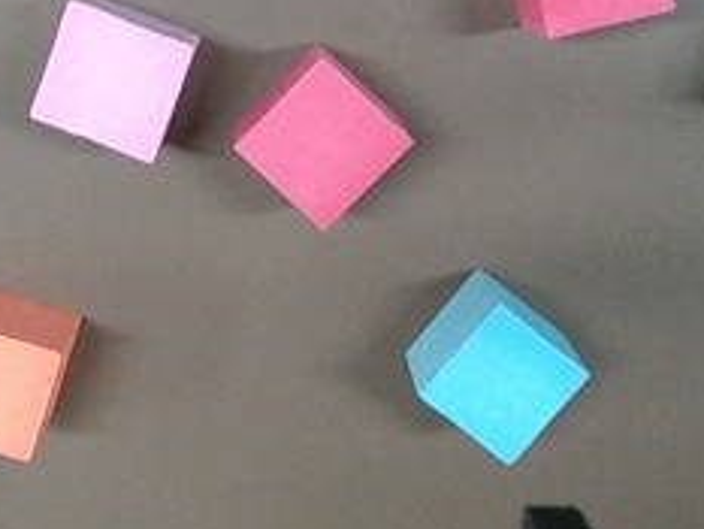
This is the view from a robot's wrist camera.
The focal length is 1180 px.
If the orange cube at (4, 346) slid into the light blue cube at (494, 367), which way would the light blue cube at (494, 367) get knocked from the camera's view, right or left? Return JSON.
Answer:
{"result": "right"}
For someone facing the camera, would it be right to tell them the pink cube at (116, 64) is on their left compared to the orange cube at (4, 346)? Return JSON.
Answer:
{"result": "yes"}
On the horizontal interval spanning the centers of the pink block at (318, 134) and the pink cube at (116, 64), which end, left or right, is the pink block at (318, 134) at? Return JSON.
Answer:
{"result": "right"}
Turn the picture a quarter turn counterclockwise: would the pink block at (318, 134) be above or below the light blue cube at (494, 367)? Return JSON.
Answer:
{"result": "below"}
